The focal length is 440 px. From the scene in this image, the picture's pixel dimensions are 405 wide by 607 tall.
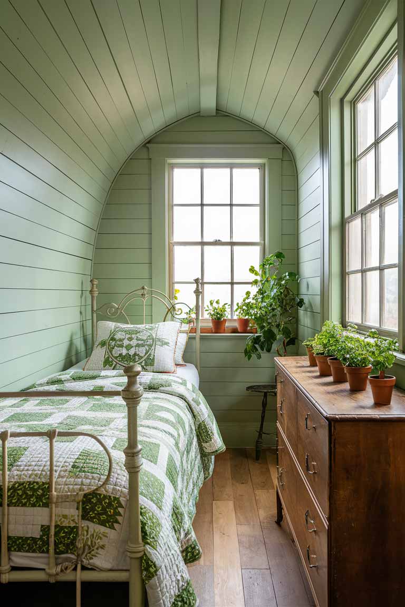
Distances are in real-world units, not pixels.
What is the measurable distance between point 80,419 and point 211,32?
214 cm

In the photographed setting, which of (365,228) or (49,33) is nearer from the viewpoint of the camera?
(49,33)

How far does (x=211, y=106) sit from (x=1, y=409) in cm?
272

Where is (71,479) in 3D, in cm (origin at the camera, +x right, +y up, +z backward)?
(-37, -50, -123)

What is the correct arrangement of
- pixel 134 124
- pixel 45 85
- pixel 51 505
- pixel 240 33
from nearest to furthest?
pixel 51 505, pixel 45 85, pixel 240 33, pixel 134 124

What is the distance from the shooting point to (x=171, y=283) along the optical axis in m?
3.77

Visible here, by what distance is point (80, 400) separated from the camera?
214 cm

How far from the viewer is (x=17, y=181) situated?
6.76 feet

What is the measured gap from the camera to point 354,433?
126cm

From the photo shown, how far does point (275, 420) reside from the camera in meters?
3.60

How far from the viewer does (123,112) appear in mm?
2895

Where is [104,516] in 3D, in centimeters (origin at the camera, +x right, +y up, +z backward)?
(-27, -58, -119)

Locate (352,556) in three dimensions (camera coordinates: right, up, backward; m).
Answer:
(0.44, -0.74, -1.28)

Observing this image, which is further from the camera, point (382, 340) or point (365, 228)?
point (365, 228)

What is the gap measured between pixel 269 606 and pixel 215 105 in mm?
3268

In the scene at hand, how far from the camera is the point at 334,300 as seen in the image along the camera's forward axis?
257cm

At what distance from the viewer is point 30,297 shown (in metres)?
2.46

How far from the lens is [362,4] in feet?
6.14

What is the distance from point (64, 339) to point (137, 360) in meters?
0.56

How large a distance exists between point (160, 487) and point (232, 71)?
266 centimetres

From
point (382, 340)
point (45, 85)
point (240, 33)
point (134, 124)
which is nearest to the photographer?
point (382, 340)

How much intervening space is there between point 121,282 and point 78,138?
54.0 inches

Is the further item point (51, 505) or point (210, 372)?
point (210, 372)
